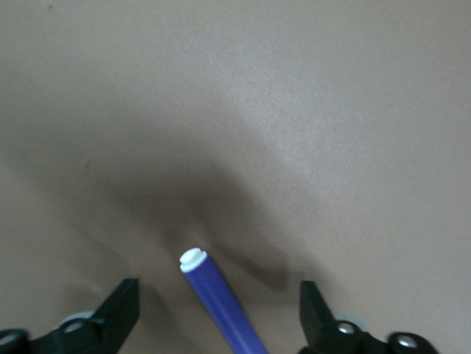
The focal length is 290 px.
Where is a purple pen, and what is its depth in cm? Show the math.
Pixel: (224, 307)
Edges: (209, 313), (235, 297)
Size in the image = √((235 − 209)² + (313 − 297)²) = 31 px
Real size ≈ 1.5 cm
Distance = focal length × real size / size in the image = 290 × 1.5 / 31 = 14.0 cm
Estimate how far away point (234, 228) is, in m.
0.145
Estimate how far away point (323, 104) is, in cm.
13.8
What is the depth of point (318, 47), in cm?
13.4
